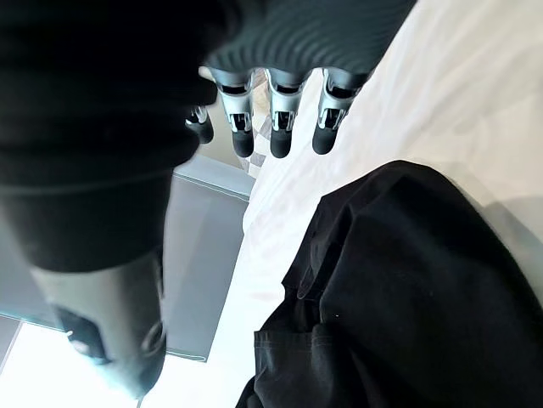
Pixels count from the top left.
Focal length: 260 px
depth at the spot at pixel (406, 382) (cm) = 12
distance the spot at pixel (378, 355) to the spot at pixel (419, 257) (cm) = 6
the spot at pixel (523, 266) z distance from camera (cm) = 11
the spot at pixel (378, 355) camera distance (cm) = 14
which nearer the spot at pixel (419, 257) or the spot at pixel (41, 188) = spot at pixel (41, 188)
